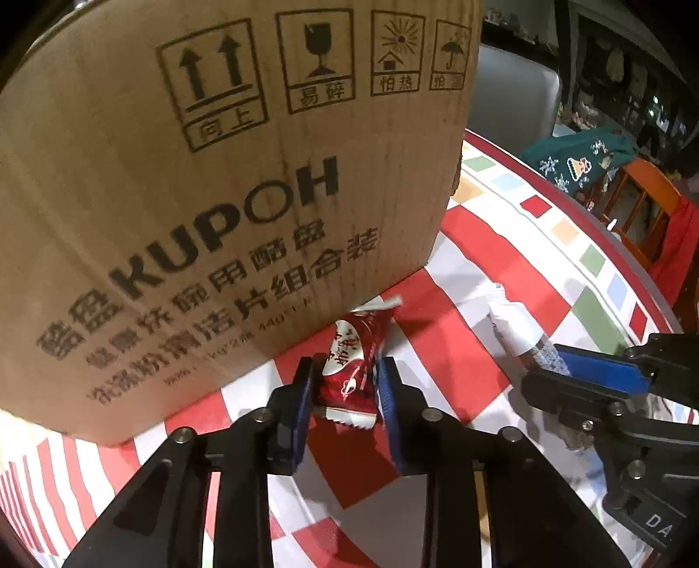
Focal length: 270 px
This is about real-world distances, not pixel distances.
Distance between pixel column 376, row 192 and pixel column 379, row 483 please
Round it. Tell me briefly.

12 cm

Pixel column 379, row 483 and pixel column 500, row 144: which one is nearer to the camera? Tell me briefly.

Pixel column 379, row 483.

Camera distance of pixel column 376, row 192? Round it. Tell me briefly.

Close to 8 cm.

